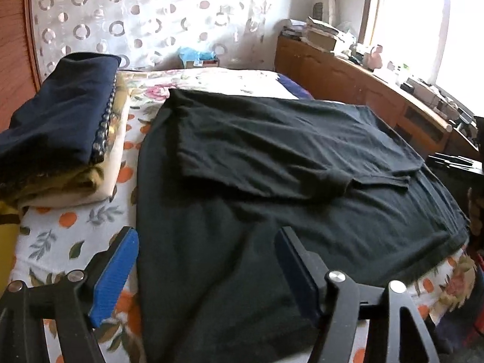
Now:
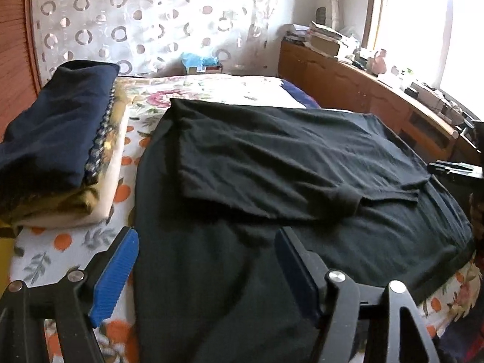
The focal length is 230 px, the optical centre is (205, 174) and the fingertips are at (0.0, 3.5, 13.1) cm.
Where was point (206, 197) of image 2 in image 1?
[203, 176]
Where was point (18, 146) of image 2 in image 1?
[26, 129]
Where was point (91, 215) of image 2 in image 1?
[96, 194]
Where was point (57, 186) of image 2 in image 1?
[65, 165]
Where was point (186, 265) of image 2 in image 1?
[185, 237]
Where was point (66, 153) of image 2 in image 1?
[74, 133]
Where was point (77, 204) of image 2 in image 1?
[84, 182]
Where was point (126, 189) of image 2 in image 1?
[128, 171]
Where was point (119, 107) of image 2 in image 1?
[120, 96]
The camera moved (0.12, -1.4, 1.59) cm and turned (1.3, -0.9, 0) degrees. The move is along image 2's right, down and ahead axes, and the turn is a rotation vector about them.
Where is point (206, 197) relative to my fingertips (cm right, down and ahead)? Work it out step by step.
Same point in image 1: (203, 176)
Lens distortion: small
With the camera's turn undone = (203, 176) rotated by (-1.3, 0.9, 0) degrees = (207, 181)
Shift in y = 181 − 197 = -16 px
Pixels from centre = 181 − 174 = 7 px
Depth = (focal length × move down − pixels from centre × move ahead) / shift = (230 × (-1.4) − 7 × 1.59) / (-16) = (-322 − 11.13) / (-16) = -333.13 / (-16) = 20.8 cm
Right of the camera = (x − centre x) × depth / focal length = (206 − 205) × 20.8 / 230 = 0.1 cm
Down from the camera = (y − centre y) × depth / focal length = (197 − 174) × 20.8 / 230 = 2.1 cm
Offset = (right, down, depth) − fingertips = (0.1, 2.1, 20.8) − (0.0, 3.5, 13.1) = (0.1, -1.4, 7.7) cm
Is that point where the fingertips would close? no
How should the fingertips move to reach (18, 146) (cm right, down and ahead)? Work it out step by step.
Same point in image 1: (26, 129)
Lens distortion: too large to triangulate
Estimated depth ≈ 15.9 cm
Right of the camera ≈ -17.4 cm
Down from the camera ≈ -2.6 cm
Offset = (right, down, depth) − fingertips = (-17.4, -2.6, 15.9) − (0.0, 3.5, 13.1) = (-17.4, -6.1, 2.8) cm
Is that point where the fingertips would close? no
